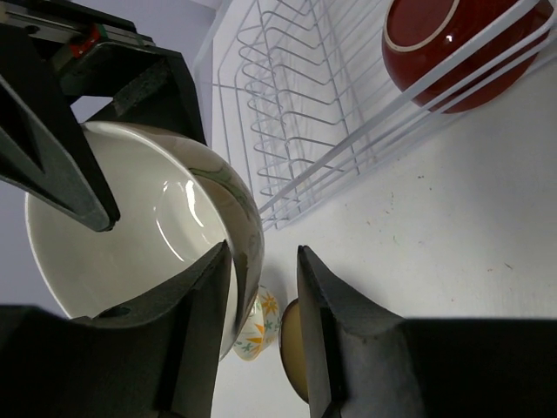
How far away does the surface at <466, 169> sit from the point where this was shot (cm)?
Looks like 29.2 cm.
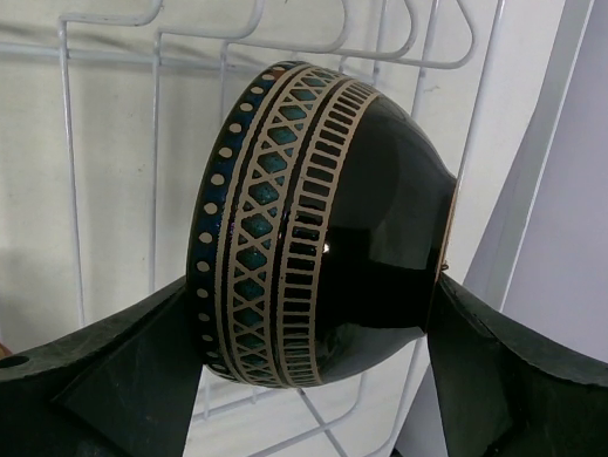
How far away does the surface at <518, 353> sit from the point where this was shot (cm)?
Looks like 7.9 cm.
